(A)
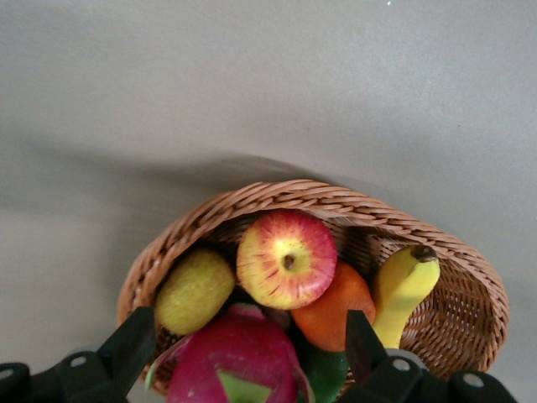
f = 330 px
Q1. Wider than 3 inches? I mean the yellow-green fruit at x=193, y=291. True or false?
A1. false

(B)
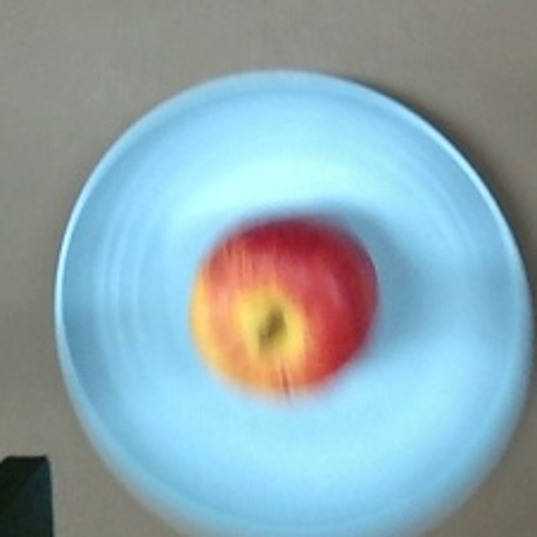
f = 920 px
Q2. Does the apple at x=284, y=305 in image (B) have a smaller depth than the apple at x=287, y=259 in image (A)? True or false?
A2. false

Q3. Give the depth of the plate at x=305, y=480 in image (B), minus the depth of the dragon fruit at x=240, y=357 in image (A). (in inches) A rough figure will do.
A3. 7

